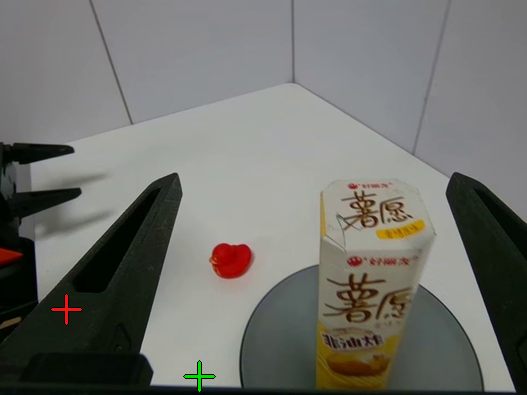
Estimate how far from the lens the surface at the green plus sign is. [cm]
The surface at the green plus sign appears at a camera distance of 33.2 cm.

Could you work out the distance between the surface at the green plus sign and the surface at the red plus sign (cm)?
The Euclidean distance from the surface at the green plus sign to the surface at the red plus sign measures 29.4 cm.

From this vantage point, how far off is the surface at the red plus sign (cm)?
The depth of the surface at the red plus sign is 7.6 cm.

